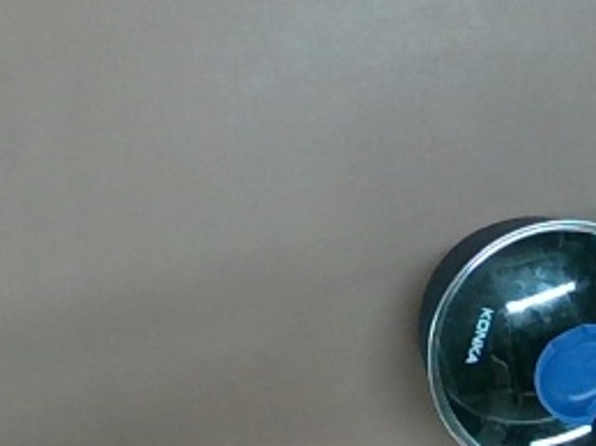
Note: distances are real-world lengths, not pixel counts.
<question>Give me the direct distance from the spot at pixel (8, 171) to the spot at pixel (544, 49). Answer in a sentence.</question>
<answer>In the real scene, the spot at pixel (8, 171) and the spot at pixel (544, 49) are separated by 38.5 centimeters, point to point.</answer>
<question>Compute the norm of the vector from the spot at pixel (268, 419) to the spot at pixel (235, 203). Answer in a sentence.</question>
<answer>A string stretched from the spot at pixel (268, 419) to the spot at pixel (235, 203) would measure 16.0 centimeters.</answer>
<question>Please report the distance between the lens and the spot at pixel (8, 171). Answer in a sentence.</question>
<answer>Looking through the camera, the spot at pixel (8, 171) is about 62.8 centimeters away.</answer>
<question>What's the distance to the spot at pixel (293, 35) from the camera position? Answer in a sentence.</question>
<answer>The spot at pixel (293, 35) appears at a camera distance of 61.9 centimeters.</answer>
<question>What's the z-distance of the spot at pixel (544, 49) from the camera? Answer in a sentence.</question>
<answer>In this image, the depth of the spot at pixel (544, 49) is roughly 62.2 centimeters.</answer>
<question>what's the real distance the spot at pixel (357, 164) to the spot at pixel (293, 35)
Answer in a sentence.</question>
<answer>The spot at pixel (357, 164) and the spot at pixel (293, 35) are 10.0 centimeters apart.</answer>
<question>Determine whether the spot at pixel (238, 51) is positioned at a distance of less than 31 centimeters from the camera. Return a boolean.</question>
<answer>False</answer>
